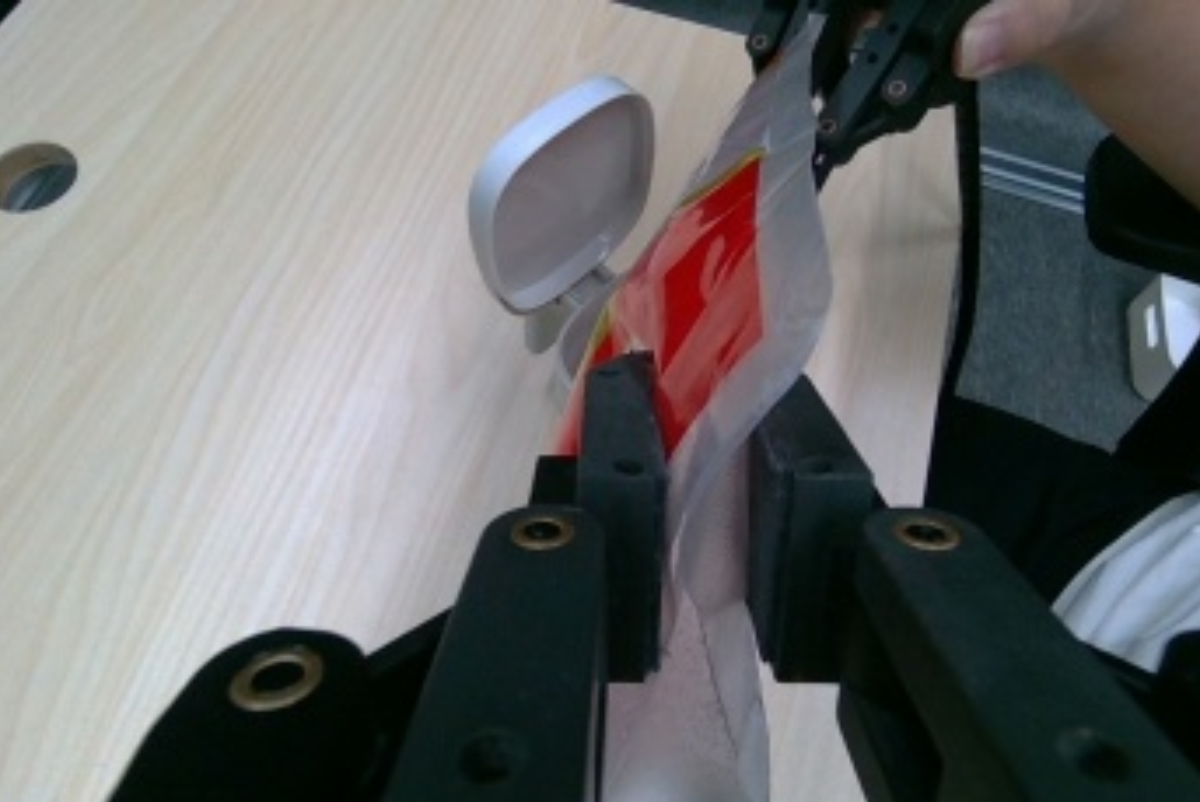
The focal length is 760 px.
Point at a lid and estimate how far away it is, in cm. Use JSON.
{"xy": [561, 187], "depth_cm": 24.7}
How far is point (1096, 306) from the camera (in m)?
1.141
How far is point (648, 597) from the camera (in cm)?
8.7
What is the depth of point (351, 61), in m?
0.467
